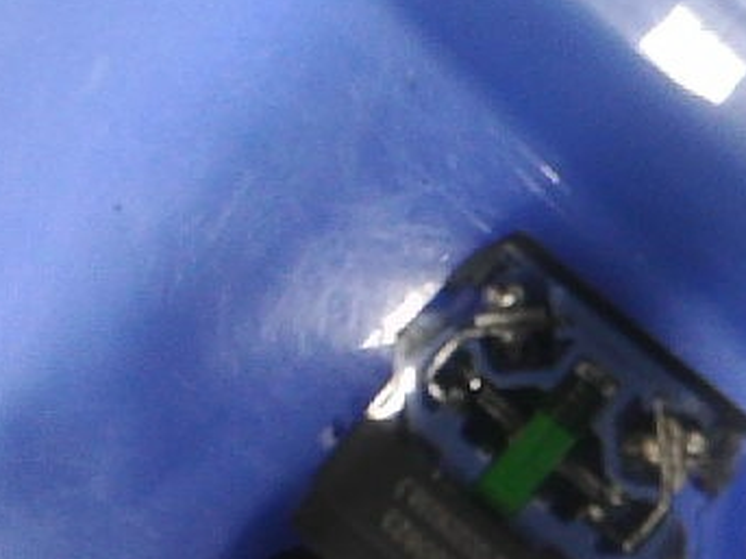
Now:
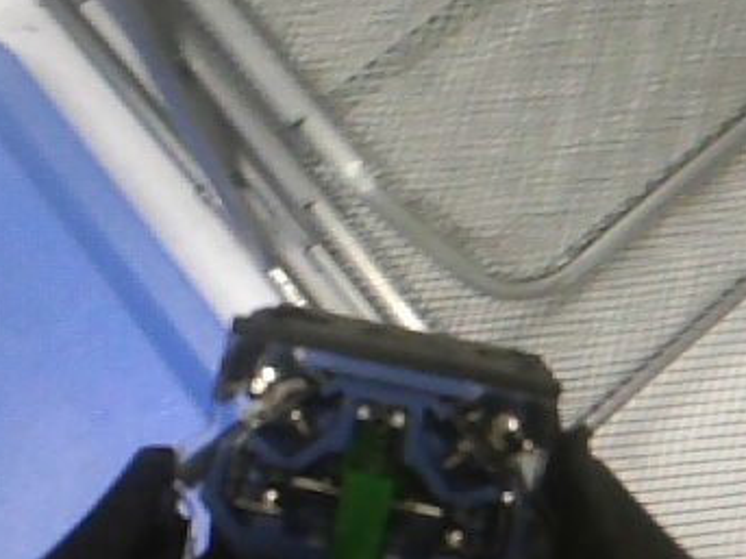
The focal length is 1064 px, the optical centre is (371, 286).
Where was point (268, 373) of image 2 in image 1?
moved
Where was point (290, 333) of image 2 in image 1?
moved
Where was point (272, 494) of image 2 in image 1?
moved
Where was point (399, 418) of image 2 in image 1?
moved
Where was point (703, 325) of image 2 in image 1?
out of view
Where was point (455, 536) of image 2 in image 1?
moved
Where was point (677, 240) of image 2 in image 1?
out of view
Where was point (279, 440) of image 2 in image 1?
moved
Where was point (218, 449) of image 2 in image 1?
on the gripper
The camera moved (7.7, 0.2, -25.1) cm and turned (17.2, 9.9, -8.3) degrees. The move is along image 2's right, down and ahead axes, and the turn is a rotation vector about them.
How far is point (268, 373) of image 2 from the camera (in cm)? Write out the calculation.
Match in image 1: it moved, so can't triangulate
Depth by eye ≈ 11.1 cm
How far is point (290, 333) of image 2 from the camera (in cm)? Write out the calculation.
Match in image 1: it moved, so can't triangulate
Depth by eye ≈ 11.2 cm
